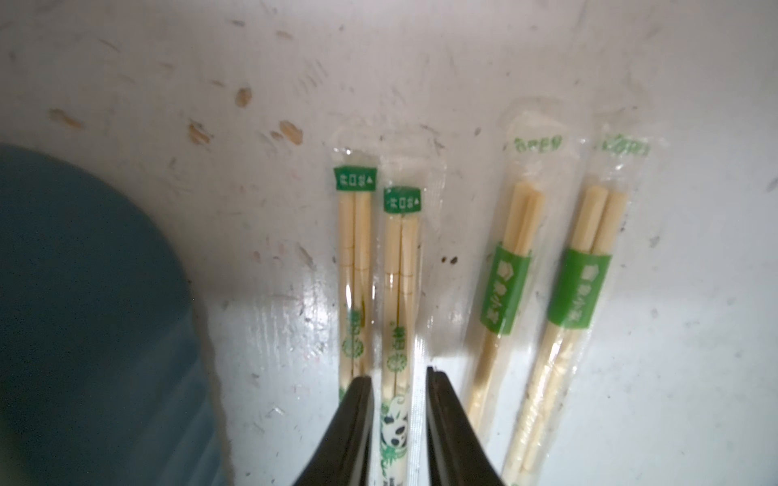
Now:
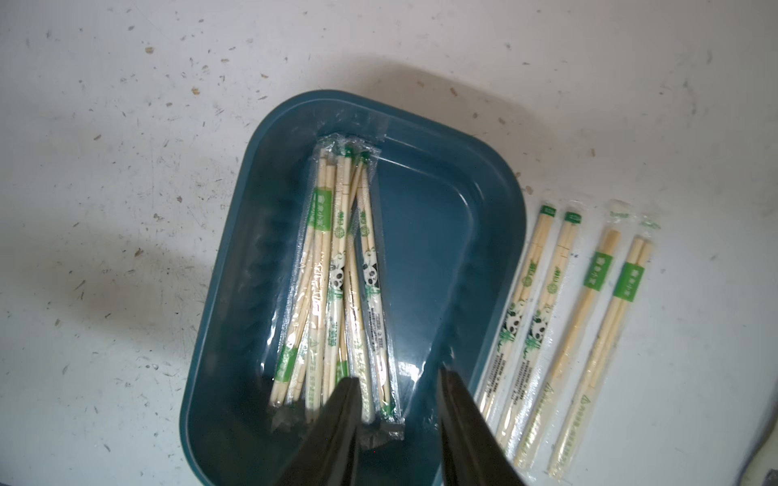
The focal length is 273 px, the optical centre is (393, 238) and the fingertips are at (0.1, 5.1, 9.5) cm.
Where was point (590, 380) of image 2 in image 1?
[522, 459]
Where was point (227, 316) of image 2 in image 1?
out of view
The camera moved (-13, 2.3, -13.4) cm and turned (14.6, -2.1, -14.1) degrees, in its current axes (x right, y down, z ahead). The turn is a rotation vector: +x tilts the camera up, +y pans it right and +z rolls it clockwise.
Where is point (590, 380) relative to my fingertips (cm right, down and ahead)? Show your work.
In image 1: (522, 459)
Lens distortion: small
Without the rotation = (522, 459) rotated by (-14.6, 2.1, 14.1) degrees = (491, 655)
Shift in y = 655 − 380 = 275 px
Pixels from centre = 655 − 238 = 417 px
Depth = (focal length × move down − pixels from centre × move ahead) / shift = (273 × 2.3 − 417 × (-13.4)) / 275 = (627.9 − (-5587.8)) / 275 = 6215.7 / 275 = 22.6 cm
Right of the camera ≈ 16.3 cm
Down from the camera ≈ 11.0 cm
From the fingertips = (right, down, depth) − fingertips = (16.3, 11.0, 22.6) − (0.1, 5.1, 9.5) = (16.2, 5.9, 13.1) cm
Between the fingers? no
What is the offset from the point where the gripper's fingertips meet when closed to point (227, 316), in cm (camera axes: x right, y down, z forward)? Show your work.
In image 1: out of view, so can't triangulate
Depth ≈ 18.4 cm
Right of the camera ≈ -11.3 cm
Down from the camera ≈ 4.9 cm
From the fingertips = (right, down, depth) − fingertips = (-11.3, 4.9, 18.4) − (0.1, 5.1, 9.5) = (-11.4, -0.2, 8.9) cm
Between the fingers? no
